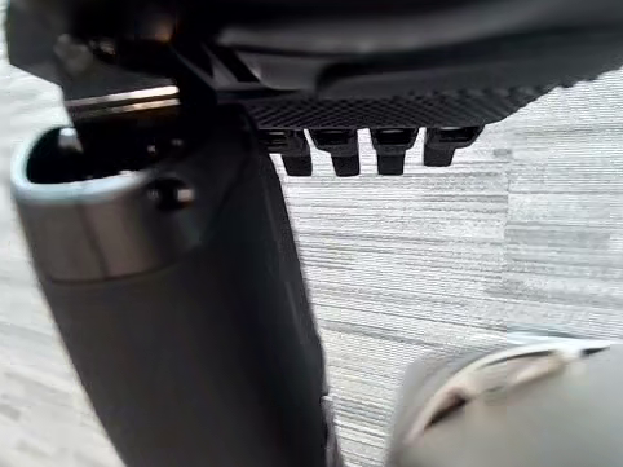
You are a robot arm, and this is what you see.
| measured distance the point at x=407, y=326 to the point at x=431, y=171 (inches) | 9.5 |
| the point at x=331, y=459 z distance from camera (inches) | 3.3 |
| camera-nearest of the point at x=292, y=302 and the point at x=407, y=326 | point at x=292, y=302 |
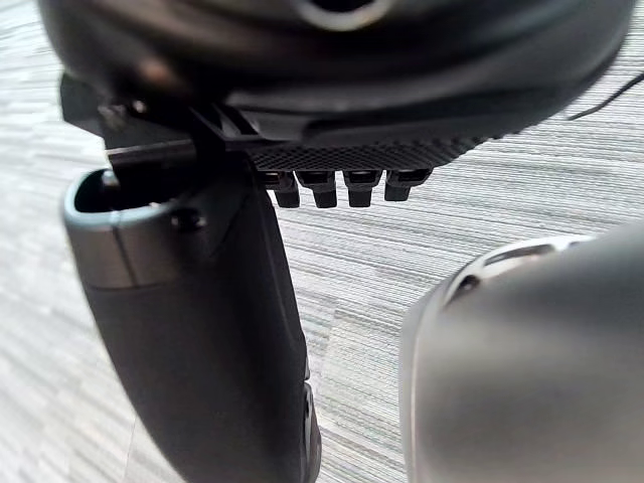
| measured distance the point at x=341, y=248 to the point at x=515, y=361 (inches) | 20.4 |
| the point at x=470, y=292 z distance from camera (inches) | 5.4 |
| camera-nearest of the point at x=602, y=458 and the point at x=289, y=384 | point at x=289, y=384 |
